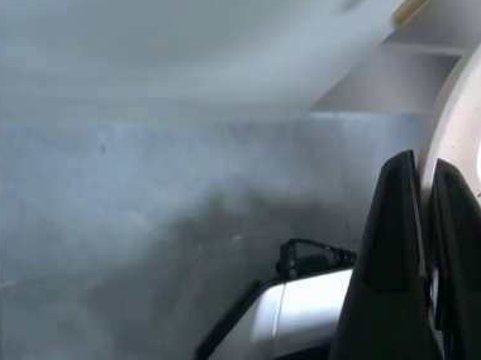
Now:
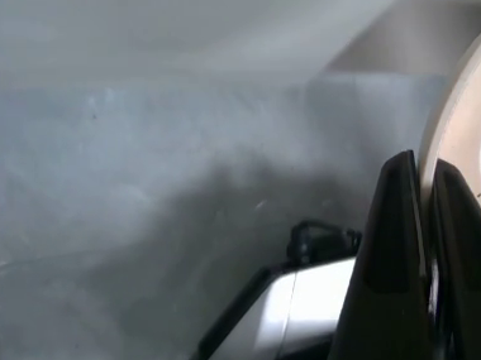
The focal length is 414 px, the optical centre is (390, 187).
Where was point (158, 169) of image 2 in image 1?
[158, 196]
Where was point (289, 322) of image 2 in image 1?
[279, 328]
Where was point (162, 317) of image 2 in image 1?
[156, 335]
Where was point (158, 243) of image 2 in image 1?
[156, 264]
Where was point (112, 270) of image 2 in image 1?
[111, 290]
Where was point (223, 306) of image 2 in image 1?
[214, 324]
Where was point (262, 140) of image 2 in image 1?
[253, 171]
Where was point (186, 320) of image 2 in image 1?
[179, 337]
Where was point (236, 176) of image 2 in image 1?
[229, 203]
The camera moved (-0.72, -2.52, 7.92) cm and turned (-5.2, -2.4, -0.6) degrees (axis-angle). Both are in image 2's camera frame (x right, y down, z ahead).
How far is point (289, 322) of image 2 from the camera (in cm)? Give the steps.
Match in image 1: (279, 328)
Lens distortion: small
Without the rotation = (279, 328) rotated by (5.2, 2.4, 0.6) degrees = (299, 285)
Shift in y = 285 − 322 = -37 px
Pixels from centre = 285 − 187 = 98 px
Depth = (focal length × move down − pixels from centre × move ahead) ÷ shift = (414 × (-2.52) − 98 × 7.92) ÷ (-37) = (-1043.28 − 776.16) ÷ (-37) = -1819.44 ÷ (-37) = 49.2 cm
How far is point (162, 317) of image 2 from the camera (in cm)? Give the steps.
Match in image 1: (156, 335)
Lens distortion: small
Without the rotation = (156, 335) rotated by (5.2, 2.4, 0.6) degrees = (183, 289)
Shift in y = 289 − 317 = -28 px
Pixels from centre = 289 − 187 = 102 px
Depth = (focal length × move down − pixels from centre × move ahead) ÷ shift = (414 × (-2.52) − 102 × 7.92) ÷ (-28) = (-1043.28 − 807.84) ÷ (-28) = -1851.12 ÷ (-28) = 66.1 cm
